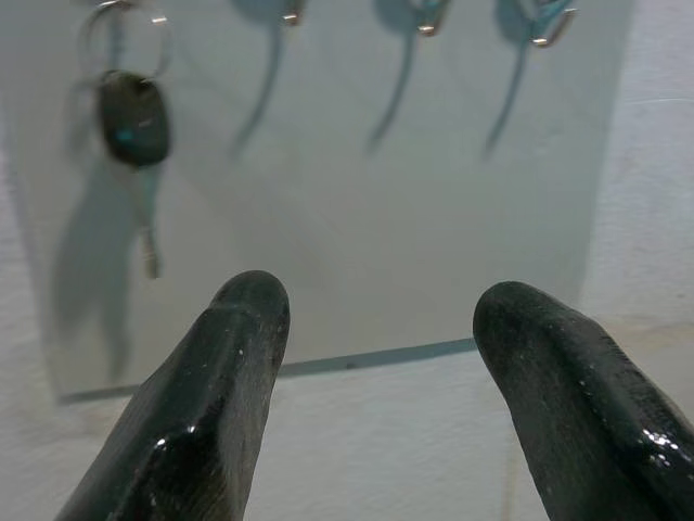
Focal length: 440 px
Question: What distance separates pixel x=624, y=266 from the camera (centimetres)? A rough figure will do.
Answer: 29

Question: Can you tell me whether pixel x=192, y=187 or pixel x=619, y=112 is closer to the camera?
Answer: pixel x=192, y=187

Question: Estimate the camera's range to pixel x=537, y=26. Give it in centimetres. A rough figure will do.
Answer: 21

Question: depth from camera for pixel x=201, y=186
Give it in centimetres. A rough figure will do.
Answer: 19

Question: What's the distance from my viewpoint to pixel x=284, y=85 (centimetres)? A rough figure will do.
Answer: 19

